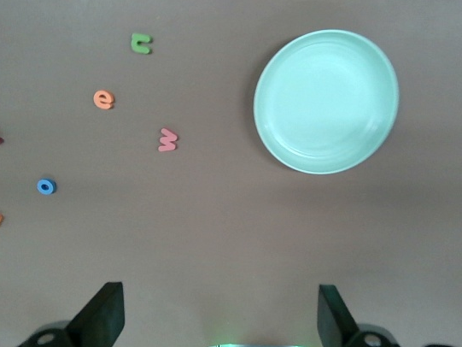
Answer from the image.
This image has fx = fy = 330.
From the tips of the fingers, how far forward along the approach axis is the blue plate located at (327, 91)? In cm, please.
31.9 centimeters.
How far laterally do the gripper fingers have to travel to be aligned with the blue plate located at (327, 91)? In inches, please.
5.1 inches to the right.
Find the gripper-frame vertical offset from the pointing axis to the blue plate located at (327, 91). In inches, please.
5.4 inches up.
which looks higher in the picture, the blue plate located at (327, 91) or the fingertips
The blue plate located at (327, 91).
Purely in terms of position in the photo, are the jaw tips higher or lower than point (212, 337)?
Higher.
